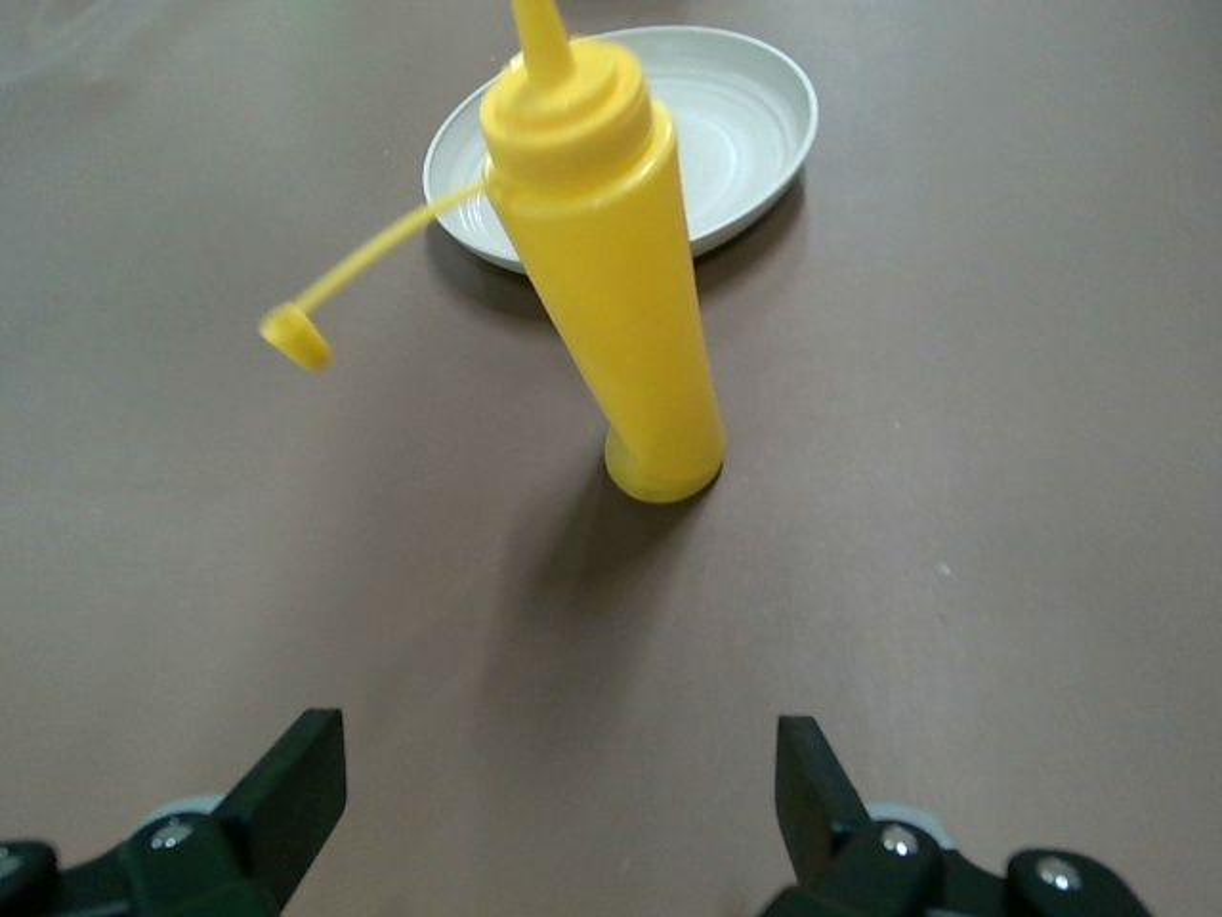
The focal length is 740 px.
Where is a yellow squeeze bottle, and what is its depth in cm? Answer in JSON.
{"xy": [583, 190], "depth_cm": 16.0}
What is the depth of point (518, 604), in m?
0.256
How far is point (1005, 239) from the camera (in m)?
0.315
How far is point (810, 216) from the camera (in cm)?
34.4
